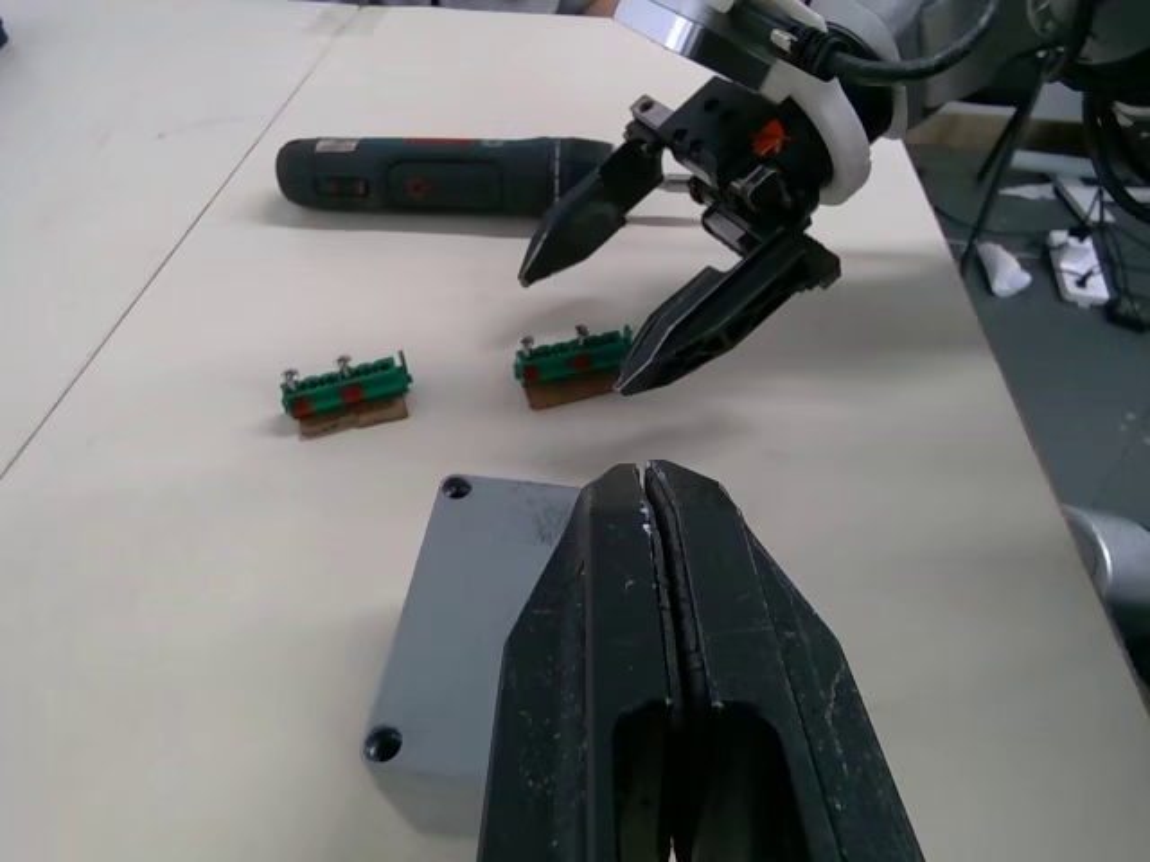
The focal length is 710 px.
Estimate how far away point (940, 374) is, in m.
0.284
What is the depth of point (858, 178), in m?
0.235
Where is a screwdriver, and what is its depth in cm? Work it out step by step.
Pixel: (356, 175)
Endpoints: (445, 139), (445, 211)
Apparent span = 211 − 139 = 72 px
Physical span ≈ 3.3 cm
Depth = focal length × physical span ÷ apparent span = 710 × 3.3 ÷ 72 = 32.5 cm
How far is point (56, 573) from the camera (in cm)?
22.2
